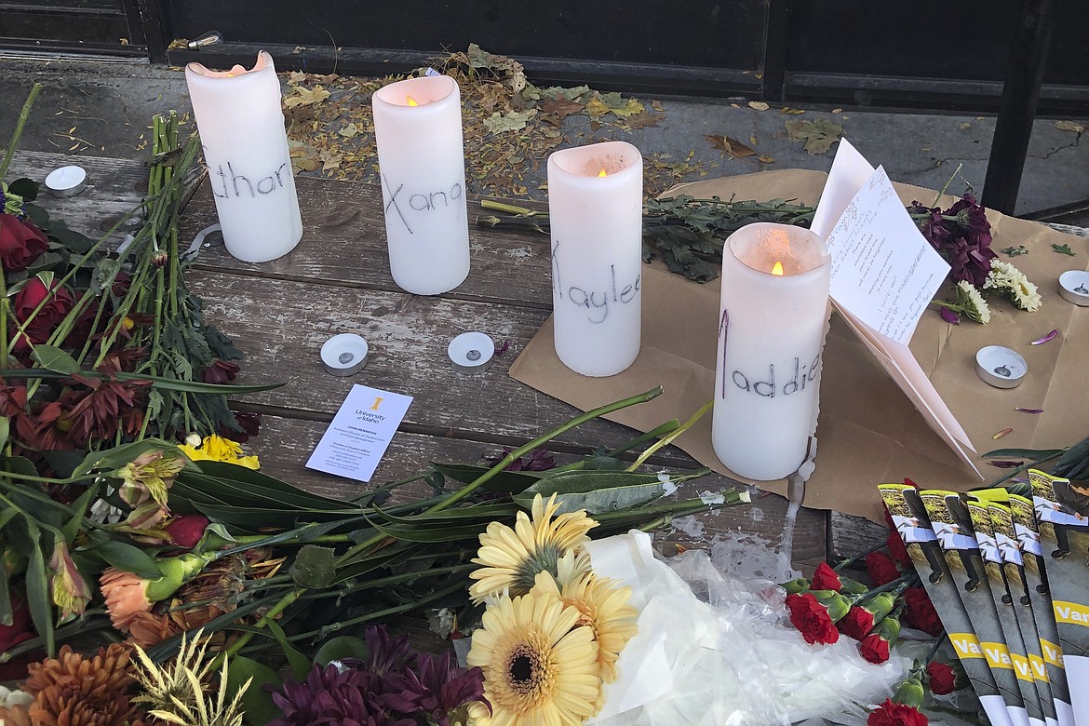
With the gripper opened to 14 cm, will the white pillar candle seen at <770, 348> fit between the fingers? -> yes
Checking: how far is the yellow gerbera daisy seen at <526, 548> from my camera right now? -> 74.1 cm
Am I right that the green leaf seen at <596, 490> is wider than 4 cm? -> no
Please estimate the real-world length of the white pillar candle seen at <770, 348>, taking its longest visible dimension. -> 17.4 cm
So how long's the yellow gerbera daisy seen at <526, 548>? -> 7.7 cm
